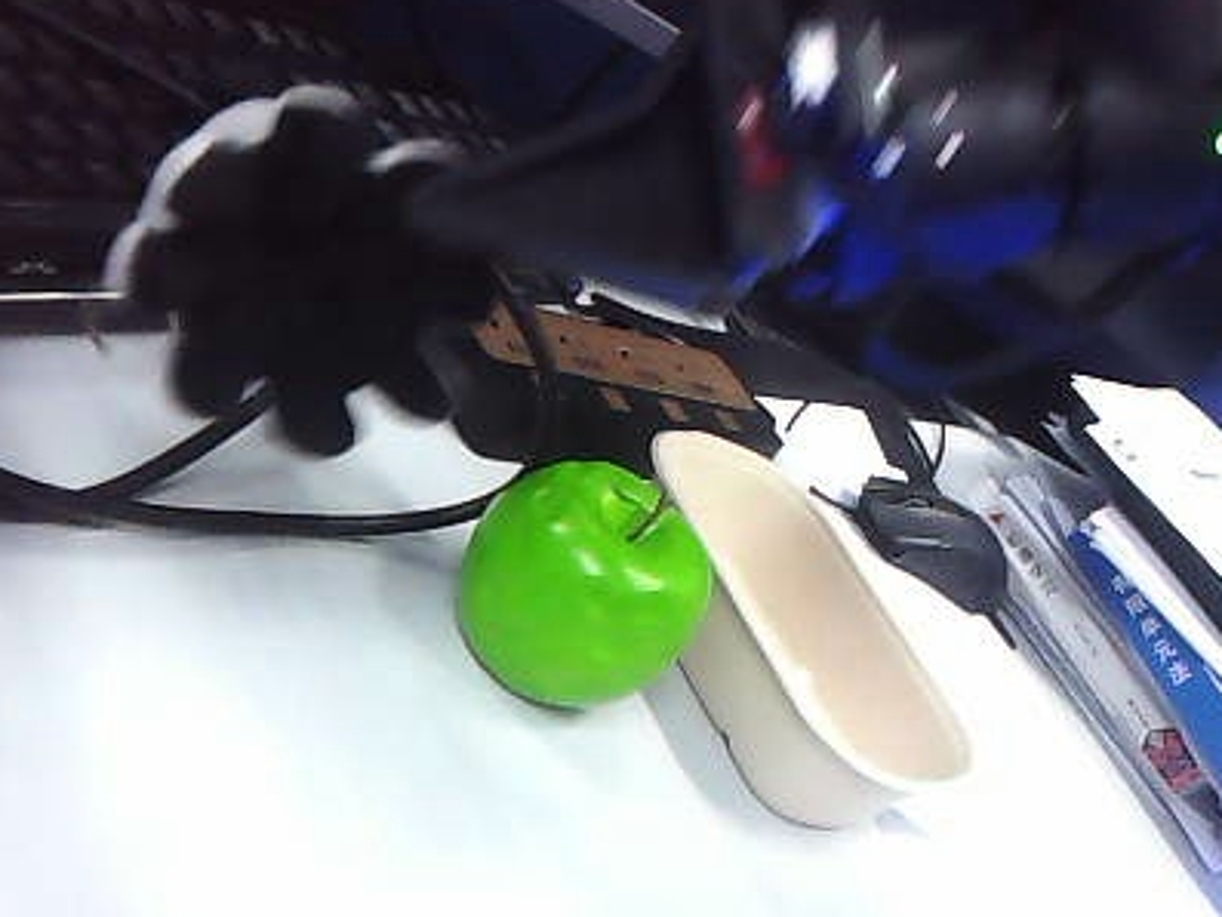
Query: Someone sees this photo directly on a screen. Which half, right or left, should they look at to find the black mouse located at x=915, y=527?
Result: Right.
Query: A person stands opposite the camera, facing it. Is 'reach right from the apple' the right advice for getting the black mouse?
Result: No.
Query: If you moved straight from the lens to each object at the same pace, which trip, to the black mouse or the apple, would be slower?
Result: The black mouse.
